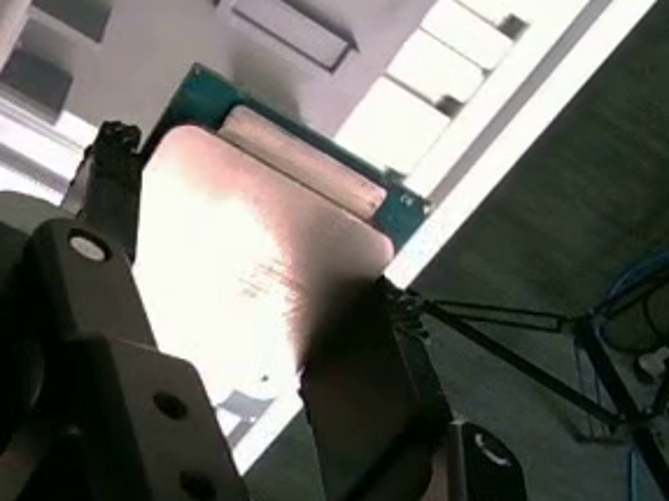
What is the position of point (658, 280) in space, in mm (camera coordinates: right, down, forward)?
(442, 45, 1374)

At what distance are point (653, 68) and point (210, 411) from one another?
1338 mm

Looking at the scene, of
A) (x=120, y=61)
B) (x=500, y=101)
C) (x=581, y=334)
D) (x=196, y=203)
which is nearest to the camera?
(x=196, y=203)

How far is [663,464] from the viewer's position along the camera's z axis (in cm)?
113.5

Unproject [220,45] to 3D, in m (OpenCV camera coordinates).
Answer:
(-0.047, -0.083, 0.379)

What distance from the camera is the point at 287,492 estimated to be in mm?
1685

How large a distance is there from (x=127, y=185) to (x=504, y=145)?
31.5 cm

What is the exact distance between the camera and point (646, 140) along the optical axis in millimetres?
1388

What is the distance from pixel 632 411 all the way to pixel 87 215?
116.6cm

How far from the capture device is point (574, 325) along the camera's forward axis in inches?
54.73

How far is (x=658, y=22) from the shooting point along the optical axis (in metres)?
1.296

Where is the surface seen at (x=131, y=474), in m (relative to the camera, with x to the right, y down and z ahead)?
(-0.017, 0.019, 0.074)

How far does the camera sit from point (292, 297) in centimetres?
15.3

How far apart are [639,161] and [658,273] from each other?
167 mm

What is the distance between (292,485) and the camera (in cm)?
167.9

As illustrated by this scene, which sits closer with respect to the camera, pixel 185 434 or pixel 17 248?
pixel 185 434

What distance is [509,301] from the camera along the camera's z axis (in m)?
1.506

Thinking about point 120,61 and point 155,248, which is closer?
point 155,248

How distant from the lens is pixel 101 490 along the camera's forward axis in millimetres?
77

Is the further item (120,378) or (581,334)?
(581,334)

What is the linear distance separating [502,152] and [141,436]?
1.197ft

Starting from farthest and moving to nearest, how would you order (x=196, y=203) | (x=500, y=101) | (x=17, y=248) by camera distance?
(x=500, y=101) > (x=196, y=203) > (x=17, y=248)

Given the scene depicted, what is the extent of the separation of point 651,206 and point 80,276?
1.431m
